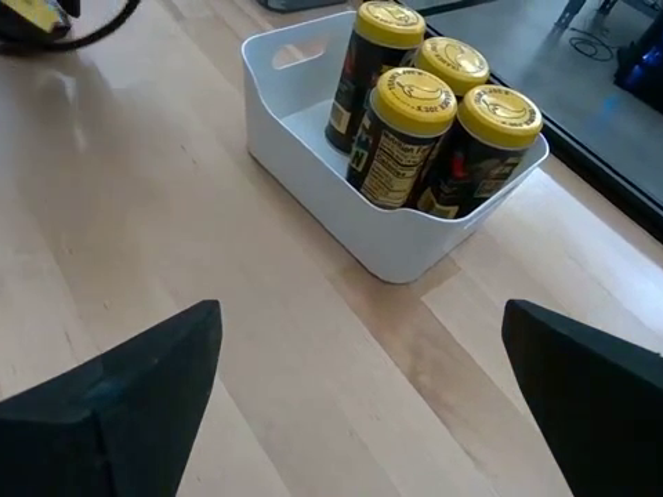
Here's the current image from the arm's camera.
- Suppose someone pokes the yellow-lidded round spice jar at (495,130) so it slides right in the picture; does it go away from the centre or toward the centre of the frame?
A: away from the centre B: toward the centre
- A
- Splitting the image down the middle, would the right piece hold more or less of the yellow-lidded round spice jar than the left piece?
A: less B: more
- B
